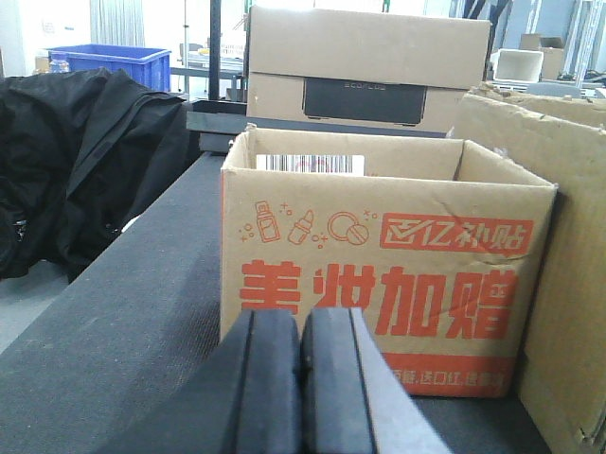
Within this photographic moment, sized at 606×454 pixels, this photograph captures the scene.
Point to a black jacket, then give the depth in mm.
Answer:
(85, 161), 1110 mm

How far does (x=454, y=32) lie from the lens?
0.947 metres

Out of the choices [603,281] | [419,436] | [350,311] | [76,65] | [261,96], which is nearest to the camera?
[419,436]

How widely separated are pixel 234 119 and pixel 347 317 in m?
0.936

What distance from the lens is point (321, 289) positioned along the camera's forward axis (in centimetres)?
31.4

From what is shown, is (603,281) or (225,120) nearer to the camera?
(603,281)

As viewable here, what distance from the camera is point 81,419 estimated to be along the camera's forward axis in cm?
31.0

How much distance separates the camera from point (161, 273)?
19.87 inches

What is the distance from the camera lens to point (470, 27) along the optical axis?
0.945 meters

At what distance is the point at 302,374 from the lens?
8.3 centimetres

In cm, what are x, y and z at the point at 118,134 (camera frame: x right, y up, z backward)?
(-41.5, 17.2, -112.6)

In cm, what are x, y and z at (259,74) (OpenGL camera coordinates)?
(-6.6, 27.4, -97.0)

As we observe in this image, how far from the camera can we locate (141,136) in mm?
1137

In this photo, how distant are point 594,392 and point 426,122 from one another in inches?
31.52

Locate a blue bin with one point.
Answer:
(109, 61)

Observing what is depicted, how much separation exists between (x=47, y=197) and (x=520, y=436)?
1.166 meters

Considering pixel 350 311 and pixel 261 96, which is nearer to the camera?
pixel 350 311

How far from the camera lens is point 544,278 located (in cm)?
31.0

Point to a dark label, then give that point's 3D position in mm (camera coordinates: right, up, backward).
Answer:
[364, 101], at (152, 221, -988)

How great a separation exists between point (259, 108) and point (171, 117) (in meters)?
0.279
